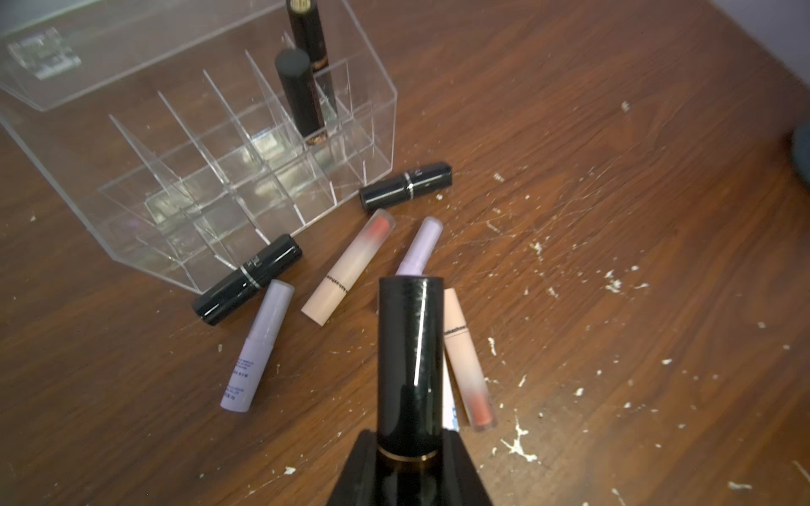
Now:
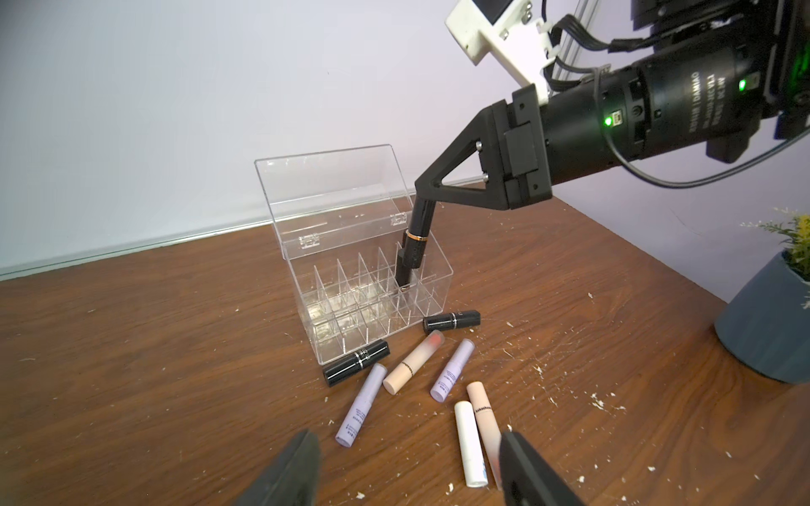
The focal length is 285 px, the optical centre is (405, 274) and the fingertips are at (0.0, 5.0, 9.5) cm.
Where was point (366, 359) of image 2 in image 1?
[262, 275]
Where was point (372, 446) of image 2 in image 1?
[299, 403]
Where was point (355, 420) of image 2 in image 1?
[243, 377]
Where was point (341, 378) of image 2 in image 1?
[223, 313]
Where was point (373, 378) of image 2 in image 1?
[270, 308]
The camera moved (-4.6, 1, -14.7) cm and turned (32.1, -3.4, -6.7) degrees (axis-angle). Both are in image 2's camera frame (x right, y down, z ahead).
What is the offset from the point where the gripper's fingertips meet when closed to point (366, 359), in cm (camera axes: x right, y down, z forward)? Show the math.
Same point in image 1: (262, 275)
Lens distortion: small
With the camera's turn undone = (262, 275) rotated by (-32.1, 3.4, 6.7) degrees = (253, 431)
Disparity in x = 253 - 366 = -113 px
Pixels from centre = 253 - 405 = -152 px
Depth = (focal length * move right - pixels from centre * move ahead) / disparity = (285 * (-4.6) - (-152) * (-14.7)) / (-113) = (-1311 - 2234.4) / (-113) = -3545.4 / (-113) = 31.4 cm
Right of the camera ≈ -4.3 cm
Down from the camera ≈ 8.8 cm
From the fingertips = (right, down, depth) - fingertips = (-4.3, 8.8, 31.4) - (0.0, 5.0, 9.5) = (-4.3, 3.8, 21.9) cm
Between the fingers? no
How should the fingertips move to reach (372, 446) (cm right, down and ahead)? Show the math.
Same point in image 1: (299, 403)
Lens distortion: small
With the camera's turn undone = (299, 403) rotated by (-32.1, 3.4, 6.7) degrees = (226, 665)
Disparity in y = 665 - 446 = 219 px
Pixels from centre = 665 - 274 = 391 px
Depth = (focal length * move down - pixels from centre * move ahead) / disparity = (285 * 1 - 391 * (-14.7)) / 219 = (285 - (-5747.7)) / 219 = 6032.7 / 219 = 27.5 cm
Right of the camera ≈ -3.2 cm
Down from the camera ≈ 15.4 cm
From the fingertips = (right, down, depth) - fingertips = (-3.2, 15.4, 27.5) - (0.0, 5.0, 9.5) = (-3.2, 10.4, 18.0) cm
Between the fingers? no
